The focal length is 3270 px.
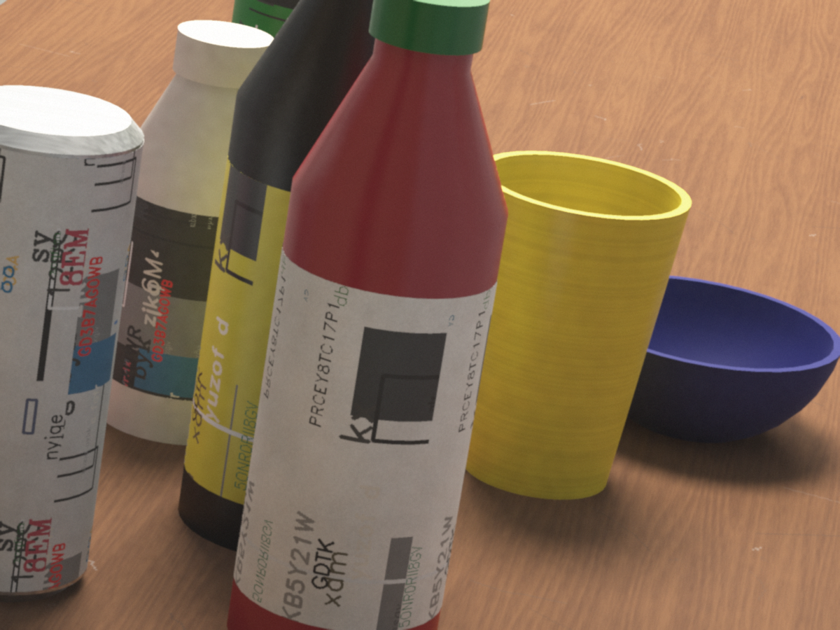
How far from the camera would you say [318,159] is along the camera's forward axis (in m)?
0.854

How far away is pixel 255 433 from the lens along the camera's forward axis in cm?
88.3

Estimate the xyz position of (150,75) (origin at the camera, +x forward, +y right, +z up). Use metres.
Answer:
(1.442, -0.119, 0.105)

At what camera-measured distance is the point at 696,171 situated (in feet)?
4.695

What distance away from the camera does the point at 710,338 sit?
3.779ft

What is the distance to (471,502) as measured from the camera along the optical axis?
3.343 feet

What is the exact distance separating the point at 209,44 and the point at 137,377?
108mm

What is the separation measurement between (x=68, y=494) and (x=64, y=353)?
0.042 m

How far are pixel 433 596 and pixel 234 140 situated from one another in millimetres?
146

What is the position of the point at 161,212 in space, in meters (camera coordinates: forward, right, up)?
(1.005, -0.080, 0.032)

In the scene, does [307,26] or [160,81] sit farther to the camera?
[160,81]

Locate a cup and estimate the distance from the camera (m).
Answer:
(570, 318), 1.005 m

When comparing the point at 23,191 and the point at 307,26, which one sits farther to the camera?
the point at 307,26

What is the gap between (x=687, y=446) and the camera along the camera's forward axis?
3.598ft

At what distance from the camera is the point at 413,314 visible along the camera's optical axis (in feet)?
2.780

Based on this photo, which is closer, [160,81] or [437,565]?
[437,565]

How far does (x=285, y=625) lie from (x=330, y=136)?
0.436 feet

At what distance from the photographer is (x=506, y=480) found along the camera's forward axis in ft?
3.383
